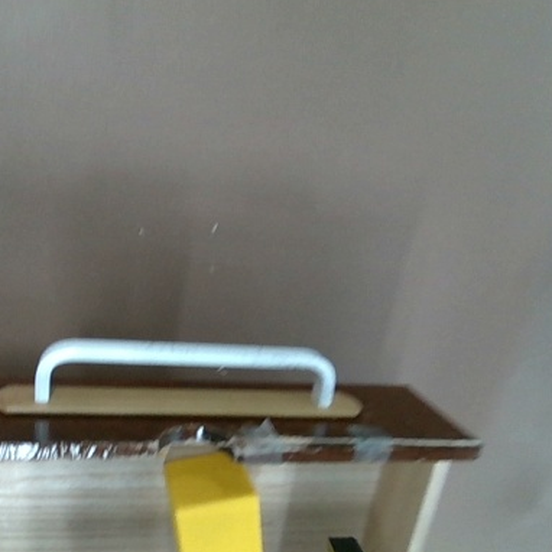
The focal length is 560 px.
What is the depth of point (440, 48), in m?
0.399
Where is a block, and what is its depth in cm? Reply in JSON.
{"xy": [211, 490], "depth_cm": 32.3}
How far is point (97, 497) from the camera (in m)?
0.357
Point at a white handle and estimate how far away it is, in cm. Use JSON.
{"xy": [75, 350], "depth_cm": 28.6}
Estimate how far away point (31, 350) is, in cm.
43.7
